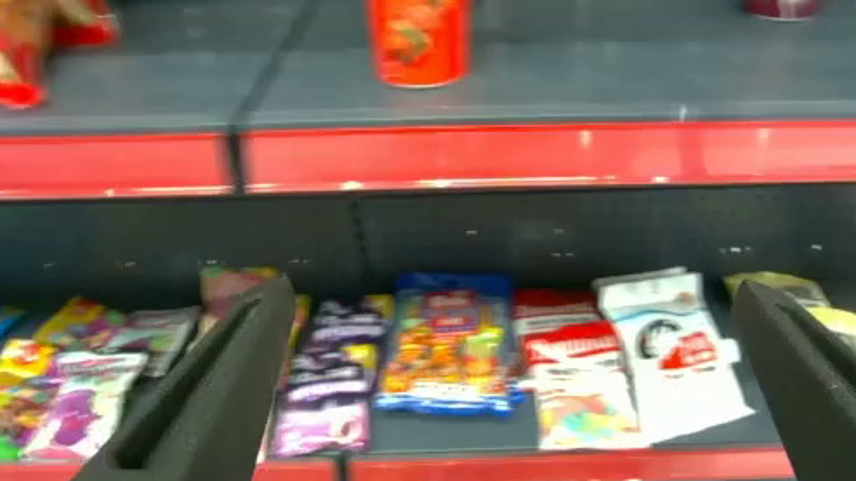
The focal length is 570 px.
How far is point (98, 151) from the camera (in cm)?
38.6
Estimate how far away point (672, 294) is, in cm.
77.2
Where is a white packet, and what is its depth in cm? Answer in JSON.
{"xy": [669, 353], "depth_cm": 71.8}
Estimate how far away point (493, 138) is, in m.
0.373
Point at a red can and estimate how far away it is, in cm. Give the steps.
Pixel: (421, 40)
Endpoints: (370, 44), (467, 44)
Size in the image = 467 − 370 = 97 px
Actual size ≈ 7.1 cm
Distance from the camera = focal length × actual size / size in the image = 570 × 7.1 / 97 = 41.7 cm
